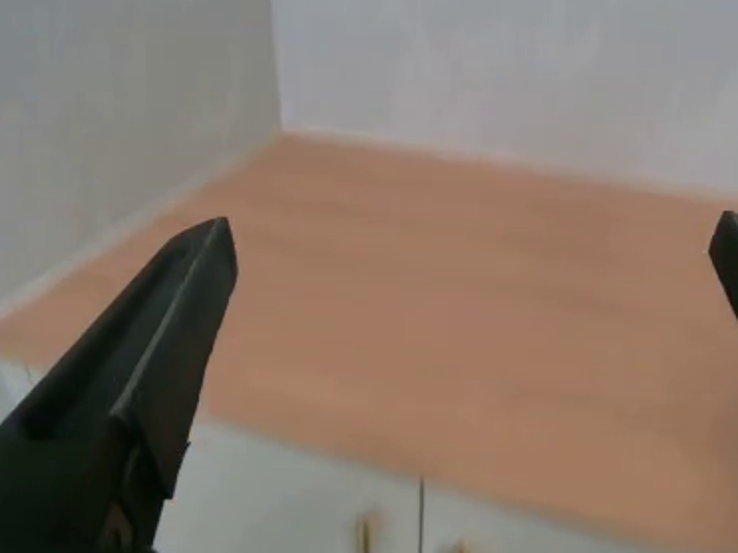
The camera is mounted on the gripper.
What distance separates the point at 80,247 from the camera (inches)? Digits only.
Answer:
29.8
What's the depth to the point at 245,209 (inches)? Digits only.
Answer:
31.9
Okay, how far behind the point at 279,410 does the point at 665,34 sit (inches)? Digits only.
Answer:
10.1
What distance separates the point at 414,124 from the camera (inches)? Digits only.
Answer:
38.9
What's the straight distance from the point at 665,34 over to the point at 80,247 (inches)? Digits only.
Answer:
29.9
